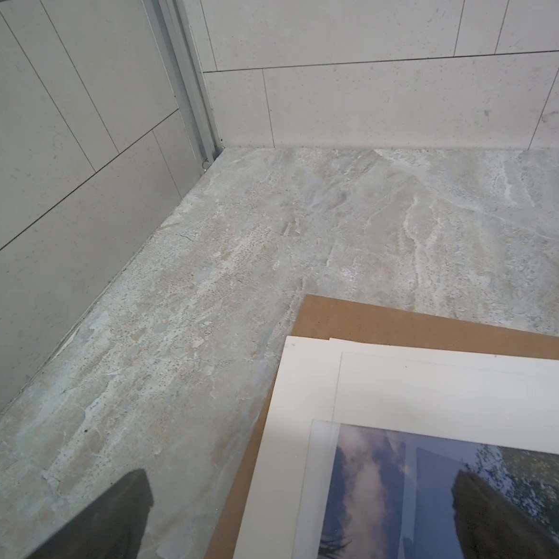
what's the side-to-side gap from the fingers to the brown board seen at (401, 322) Right 0.070m
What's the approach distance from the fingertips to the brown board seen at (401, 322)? 0.120m
